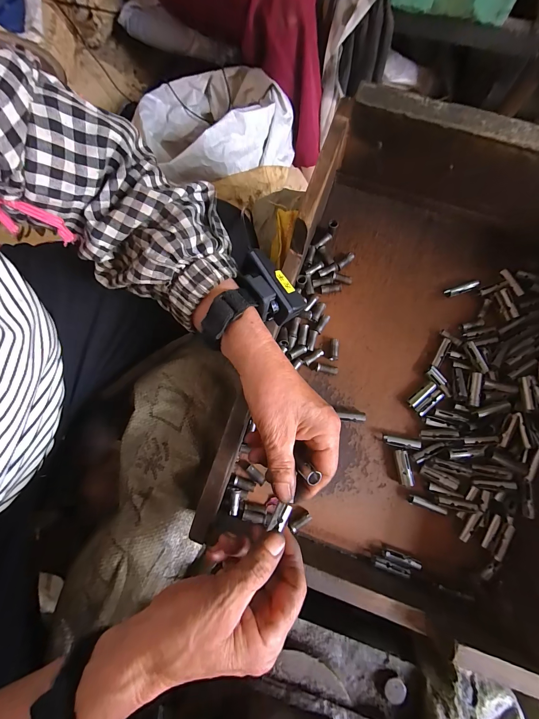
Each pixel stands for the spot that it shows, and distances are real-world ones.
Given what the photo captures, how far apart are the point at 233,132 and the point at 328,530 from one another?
0.640 meters

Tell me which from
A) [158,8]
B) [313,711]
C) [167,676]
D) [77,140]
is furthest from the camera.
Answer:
[158,8]

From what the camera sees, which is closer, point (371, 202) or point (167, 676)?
point (167, 676)

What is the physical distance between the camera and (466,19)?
0.511m

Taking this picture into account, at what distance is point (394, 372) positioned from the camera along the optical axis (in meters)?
0.341

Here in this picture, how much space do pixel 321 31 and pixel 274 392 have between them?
2.767 ft

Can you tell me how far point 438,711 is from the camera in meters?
0.239

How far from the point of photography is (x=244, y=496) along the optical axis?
0.313 m

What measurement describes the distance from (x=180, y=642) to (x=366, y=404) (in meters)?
0.260

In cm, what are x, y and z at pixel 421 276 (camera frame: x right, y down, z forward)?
(19.0, -10.3, 35.7)

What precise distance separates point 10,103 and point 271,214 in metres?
0.297

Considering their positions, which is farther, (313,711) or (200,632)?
(313,711)

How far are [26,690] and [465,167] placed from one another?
586 mm

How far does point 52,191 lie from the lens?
0.212 m

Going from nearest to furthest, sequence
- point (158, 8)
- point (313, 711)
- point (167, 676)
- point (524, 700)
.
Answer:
point (167, 676)
point (313, 711)
point (524, 700)
point (158, 8)

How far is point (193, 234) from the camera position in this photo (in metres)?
0.242

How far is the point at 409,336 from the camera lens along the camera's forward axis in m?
0.346

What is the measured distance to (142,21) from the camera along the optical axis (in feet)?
2.380

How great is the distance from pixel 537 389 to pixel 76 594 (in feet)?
1.770

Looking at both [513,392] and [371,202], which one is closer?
[513,392]

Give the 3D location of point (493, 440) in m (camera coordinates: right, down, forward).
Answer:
(0.235, 0.085, 0.301)

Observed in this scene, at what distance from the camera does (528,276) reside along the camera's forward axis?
34.2cm

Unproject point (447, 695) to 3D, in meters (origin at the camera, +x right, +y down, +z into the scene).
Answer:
(0.152, 0.286, 0.244)
